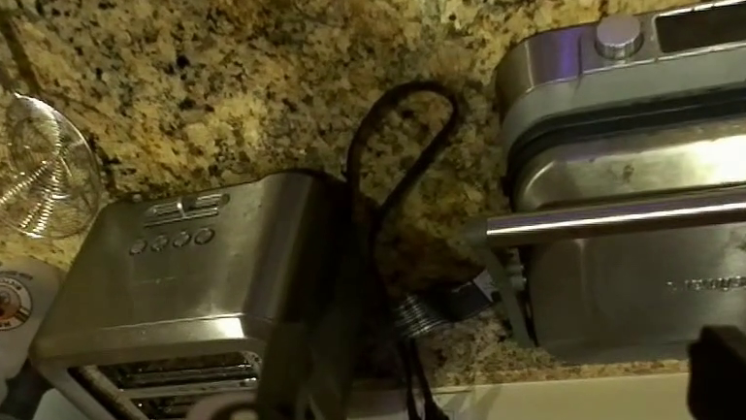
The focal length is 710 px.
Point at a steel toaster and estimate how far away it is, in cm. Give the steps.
Pixel: (217, 265)
Opposite edges: (60, 293), (365, 306)
Apparent size = √((365 - 60)² + (306 - 293)²) = 305 px
Physical size ≈ 29.3 cm
Distance = focal length · physical size / apparent size = 710 · 29.3 / 305 = 68.2 cm
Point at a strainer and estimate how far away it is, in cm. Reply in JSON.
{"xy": [28, 155], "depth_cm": 72.0}
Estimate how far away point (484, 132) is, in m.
0.637
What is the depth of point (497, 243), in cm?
45.2
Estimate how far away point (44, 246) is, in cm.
82.9
